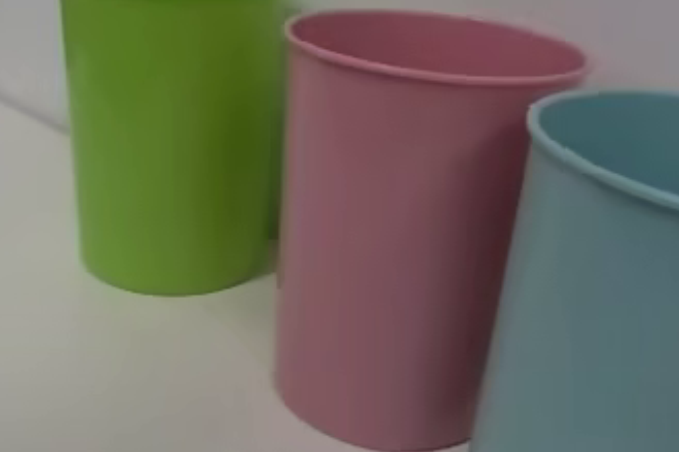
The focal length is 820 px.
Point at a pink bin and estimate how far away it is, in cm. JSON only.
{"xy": [403, 170], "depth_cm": 38.6}
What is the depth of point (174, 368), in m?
0.532
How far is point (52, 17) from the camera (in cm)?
86.3
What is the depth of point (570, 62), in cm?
44.4
